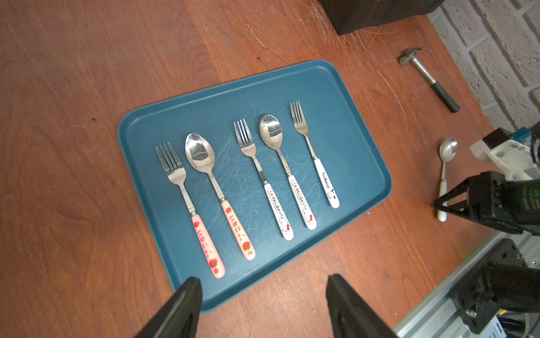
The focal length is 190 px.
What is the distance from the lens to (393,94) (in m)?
0.410

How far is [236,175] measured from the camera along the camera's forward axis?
28.3cm

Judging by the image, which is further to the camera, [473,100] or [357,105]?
[473,100]

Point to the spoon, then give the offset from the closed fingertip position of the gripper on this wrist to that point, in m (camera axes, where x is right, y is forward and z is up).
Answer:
(444, 175), offset (0.368, 0.294, 0.044)

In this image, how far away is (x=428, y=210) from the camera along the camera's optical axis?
365mm

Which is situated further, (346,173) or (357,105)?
(357,105)

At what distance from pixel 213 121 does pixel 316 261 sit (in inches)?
10.06

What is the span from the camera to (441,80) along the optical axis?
1.520 feet

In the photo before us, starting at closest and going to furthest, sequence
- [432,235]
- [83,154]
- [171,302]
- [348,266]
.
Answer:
[171,302]
[83,154]
[348,266]
[432,235]

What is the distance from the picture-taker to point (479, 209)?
295 mm

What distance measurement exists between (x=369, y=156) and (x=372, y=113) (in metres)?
0.091

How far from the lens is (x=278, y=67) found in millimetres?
349

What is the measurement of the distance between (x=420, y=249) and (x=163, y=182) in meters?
0.443

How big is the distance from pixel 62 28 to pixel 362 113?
50.5 cm

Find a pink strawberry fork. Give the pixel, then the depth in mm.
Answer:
(206,243), 245 mm

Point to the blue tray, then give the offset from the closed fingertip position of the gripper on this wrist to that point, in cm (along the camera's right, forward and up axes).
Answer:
(351, 146), offset (15.5, 25.2, 9.4)

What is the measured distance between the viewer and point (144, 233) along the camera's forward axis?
241 millimetres

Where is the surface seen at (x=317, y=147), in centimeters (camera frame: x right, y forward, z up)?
(8.9, 32.9, 4.1)

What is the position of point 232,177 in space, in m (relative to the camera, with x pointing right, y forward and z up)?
(-0.051, 0.281, -0.007)

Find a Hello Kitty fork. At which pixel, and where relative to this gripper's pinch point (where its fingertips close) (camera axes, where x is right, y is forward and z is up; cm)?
[263, 181], offset (-0.4, 19.1, 3.7)

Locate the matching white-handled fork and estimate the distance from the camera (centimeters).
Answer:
[313,155], 31.8 centimeters

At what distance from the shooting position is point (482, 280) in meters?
0.341
